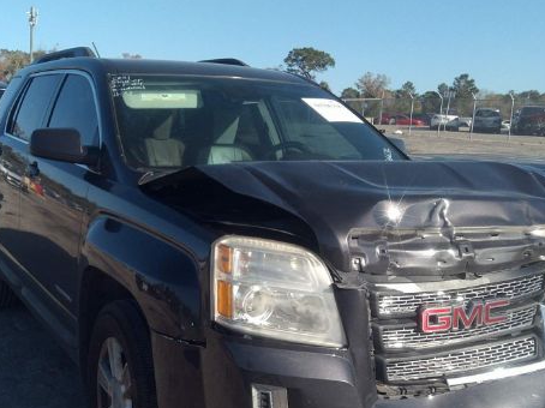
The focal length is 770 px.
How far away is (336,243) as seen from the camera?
2469mm

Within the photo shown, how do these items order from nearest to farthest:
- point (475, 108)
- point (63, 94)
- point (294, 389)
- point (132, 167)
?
1. point (294, 389)
2. point (132, 167)
3. point (63, 94)
4. point (475, 108)

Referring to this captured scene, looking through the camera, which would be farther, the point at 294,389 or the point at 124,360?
the point at 124,360

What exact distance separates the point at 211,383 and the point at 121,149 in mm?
1469

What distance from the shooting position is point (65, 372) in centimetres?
457

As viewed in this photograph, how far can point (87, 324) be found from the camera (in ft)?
11.2

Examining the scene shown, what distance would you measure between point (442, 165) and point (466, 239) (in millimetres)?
455

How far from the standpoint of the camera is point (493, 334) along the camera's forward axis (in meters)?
2.79

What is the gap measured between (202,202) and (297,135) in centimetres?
149

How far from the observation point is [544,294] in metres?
2.97

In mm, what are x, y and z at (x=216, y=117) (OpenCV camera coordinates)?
(-295, -454, 4048)

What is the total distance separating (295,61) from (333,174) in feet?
199

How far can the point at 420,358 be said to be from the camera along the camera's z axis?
8.53 ft

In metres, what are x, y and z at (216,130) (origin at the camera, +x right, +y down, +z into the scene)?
(-0.29, -0.38, 3.96)

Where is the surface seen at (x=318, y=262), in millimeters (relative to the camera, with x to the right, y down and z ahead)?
(147, 188, 2488)

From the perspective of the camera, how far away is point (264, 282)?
246cm

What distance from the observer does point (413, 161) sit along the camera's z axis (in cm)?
332

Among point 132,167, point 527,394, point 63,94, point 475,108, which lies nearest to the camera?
point 527,394

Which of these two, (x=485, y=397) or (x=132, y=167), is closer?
(x=485, y=397)

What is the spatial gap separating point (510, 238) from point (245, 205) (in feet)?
3.13

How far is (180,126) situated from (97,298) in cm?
100

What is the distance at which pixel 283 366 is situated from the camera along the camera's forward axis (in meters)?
2.38

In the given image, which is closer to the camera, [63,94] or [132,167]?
[132,167]
